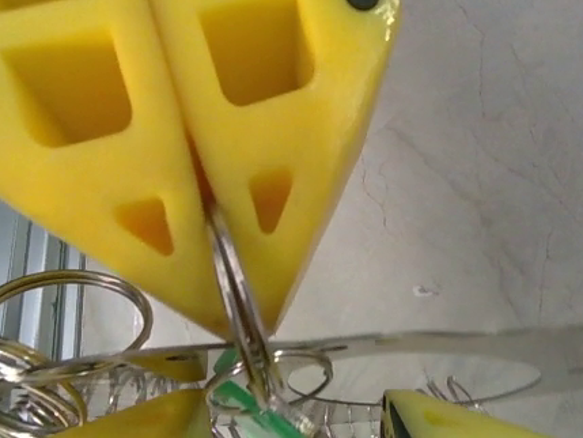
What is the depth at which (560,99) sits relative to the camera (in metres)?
0.28

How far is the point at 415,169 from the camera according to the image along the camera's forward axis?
27.5 cm

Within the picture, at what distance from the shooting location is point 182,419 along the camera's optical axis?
0.257 ft

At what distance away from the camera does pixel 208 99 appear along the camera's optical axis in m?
0.06

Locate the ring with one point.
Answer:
(228,276)

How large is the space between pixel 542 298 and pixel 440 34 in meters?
0.17

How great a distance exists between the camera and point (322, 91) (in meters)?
0.06

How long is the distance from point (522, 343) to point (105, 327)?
0.626 feet

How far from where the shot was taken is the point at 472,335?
23.4 centimetres

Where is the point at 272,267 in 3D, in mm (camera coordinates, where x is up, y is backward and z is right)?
(-6, -62, -2)

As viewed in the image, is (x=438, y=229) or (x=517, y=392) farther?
(x=438, y=229)

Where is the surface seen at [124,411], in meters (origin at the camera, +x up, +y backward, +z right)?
(-0.029, -0.081, -0.026)

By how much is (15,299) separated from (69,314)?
0.03 m

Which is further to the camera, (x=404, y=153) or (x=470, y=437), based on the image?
(x=404, y=153)

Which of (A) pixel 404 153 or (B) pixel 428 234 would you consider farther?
(A) pixel 404 153

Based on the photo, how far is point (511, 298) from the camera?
9.42 inches

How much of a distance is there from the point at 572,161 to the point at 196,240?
260 mm

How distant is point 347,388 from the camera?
23.0 centimetres
